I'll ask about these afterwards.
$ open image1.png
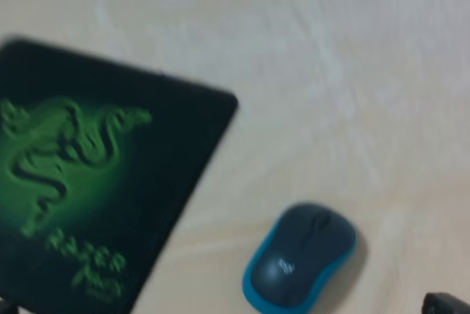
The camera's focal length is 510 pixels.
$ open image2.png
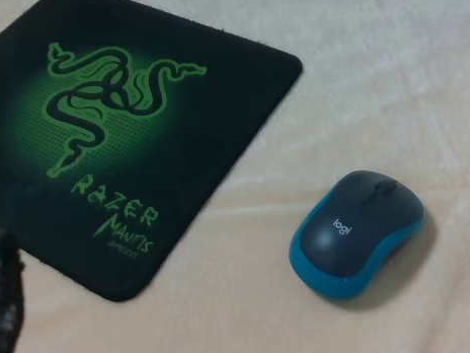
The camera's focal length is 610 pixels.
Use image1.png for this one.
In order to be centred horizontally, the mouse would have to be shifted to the left.
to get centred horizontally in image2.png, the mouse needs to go left.
